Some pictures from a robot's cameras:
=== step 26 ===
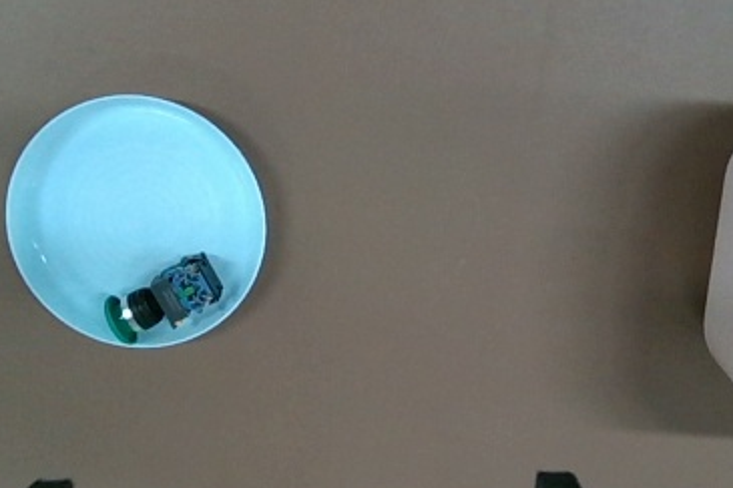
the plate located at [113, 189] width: 18.6 centimeters
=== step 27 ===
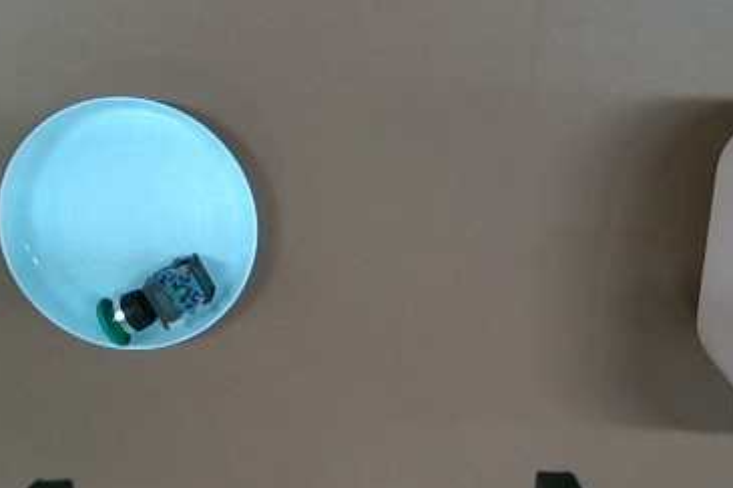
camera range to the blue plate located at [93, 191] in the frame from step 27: 56.4 centimeters
